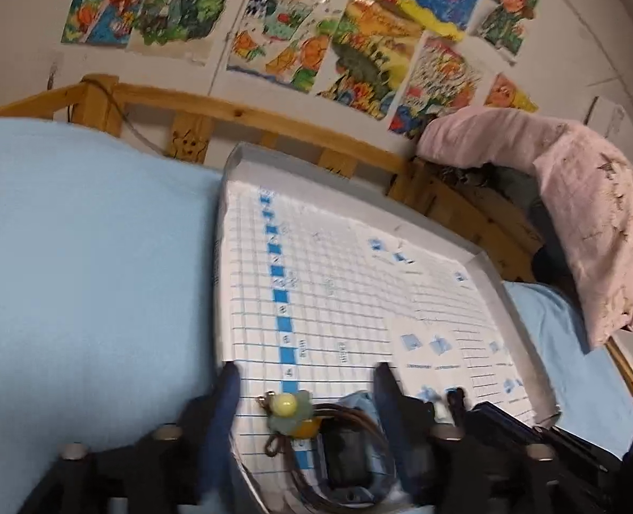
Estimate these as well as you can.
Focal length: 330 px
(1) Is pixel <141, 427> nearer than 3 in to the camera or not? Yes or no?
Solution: no
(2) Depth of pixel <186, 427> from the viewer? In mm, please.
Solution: That's 75 mm.
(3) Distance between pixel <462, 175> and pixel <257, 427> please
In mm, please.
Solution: Best guess: 869 mm.
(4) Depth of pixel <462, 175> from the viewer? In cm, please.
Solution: 82.5 cm or so.
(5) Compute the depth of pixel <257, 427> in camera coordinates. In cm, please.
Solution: Approximately 13.7 cm.
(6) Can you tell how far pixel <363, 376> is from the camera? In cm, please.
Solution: 19.3 cm or so.
